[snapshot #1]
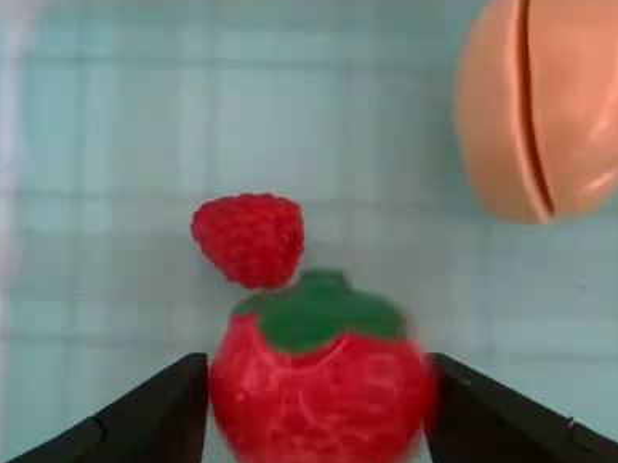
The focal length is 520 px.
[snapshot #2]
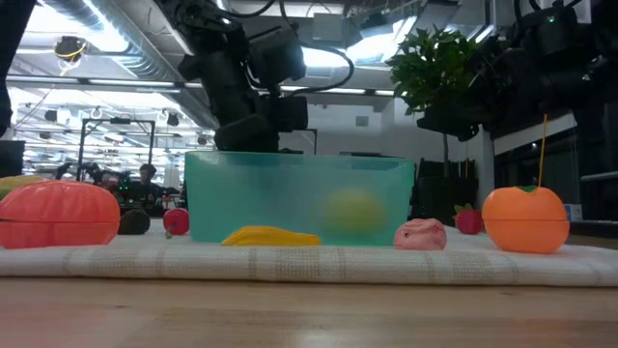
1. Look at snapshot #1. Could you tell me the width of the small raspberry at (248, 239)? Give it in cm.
2.6 centimetres.
